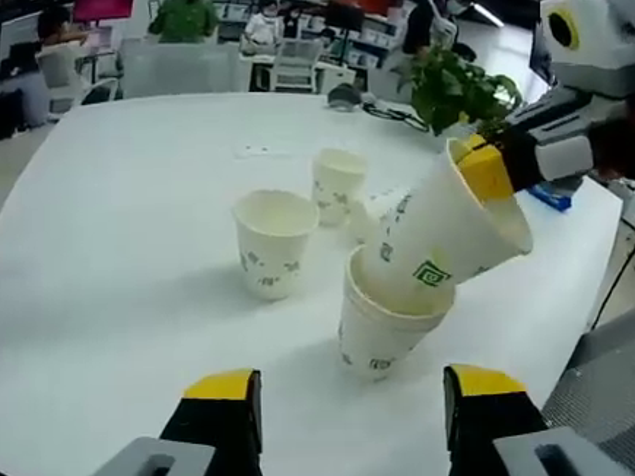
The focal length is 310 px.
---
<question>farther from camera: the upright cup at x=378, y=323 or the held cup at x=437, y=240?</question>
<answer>The upright cup</answer>
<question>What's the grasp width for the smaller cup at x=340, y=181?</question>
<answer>6.3 centimeters</answer>
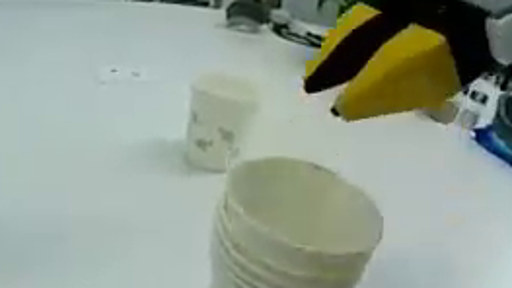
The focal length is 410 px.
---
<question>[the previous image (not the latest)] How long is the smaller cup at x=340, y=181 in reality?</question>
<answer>10.3 centimeters</answer>
